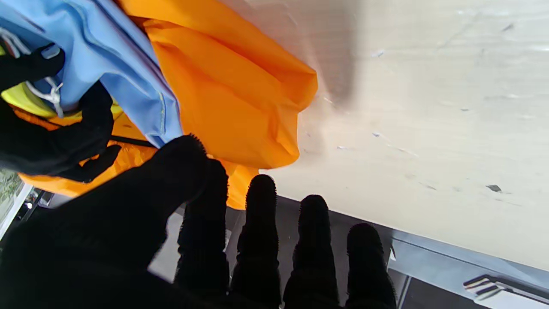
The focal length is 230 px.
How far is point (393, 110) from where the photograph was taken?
0.168 m

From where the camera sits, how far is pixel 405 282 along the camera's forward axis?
428 millimetres

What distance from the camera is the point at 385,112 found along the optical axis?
172 mm

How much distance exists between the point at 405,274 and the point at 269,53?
477 mm

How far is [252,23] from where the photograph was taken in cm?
14.4

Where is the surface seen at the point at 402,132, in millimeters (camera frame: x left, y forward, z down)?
(-109, 185, -22)

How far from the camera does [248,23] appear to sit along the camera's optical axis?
0.142 metres

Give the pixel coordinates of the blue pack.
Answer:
[120, 65]

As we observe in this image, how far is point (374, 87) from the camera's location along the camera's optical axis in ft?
0.509

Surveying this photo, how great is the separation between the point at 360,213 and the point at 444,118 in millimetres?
326

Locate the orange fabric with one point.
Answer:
[240, 94]

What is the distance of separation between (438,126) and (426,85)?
43 millimetres

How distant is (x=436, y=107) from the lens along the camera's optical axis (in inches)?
5.93

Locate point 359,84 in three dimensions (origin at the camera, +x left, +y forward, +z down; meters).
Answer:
(-0.064, 0.158, -0.051)

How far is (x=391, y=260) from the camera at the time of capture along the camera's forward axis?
0.452 m
